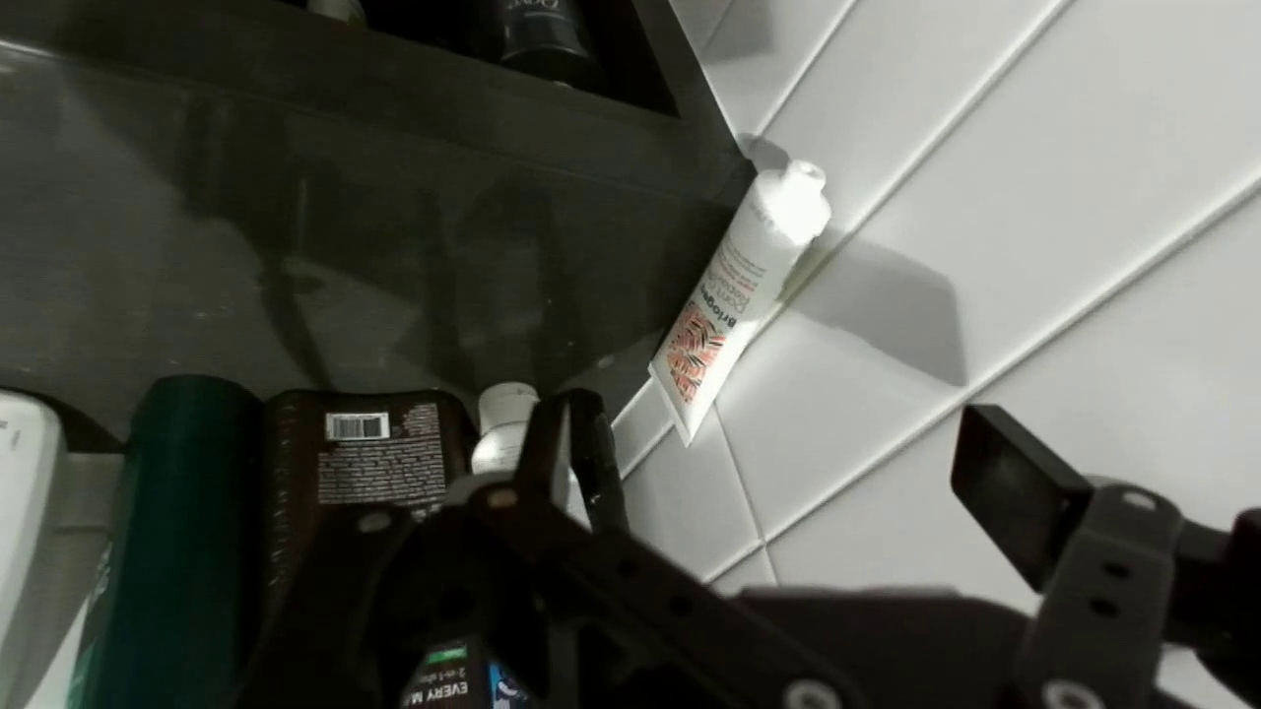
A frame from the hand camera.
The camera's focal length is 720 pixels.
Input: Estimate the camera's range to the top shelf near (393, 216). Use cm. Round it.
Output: I'd estimate 24 cm.
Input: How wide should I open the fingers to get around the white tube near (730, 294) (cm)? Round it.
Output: Approximately 3 cm.
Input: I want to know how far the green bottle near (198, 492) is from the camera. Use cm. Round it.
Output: 26 cm or so.
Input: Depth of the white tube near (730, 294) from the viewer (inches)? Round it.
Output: I'd say 11 in.
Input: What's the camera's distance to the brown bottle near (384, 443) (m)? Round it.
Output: Maybe 0.30 m.
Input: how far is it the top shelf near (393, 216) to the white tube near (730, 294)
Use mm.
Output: Best guess: 121 mm.
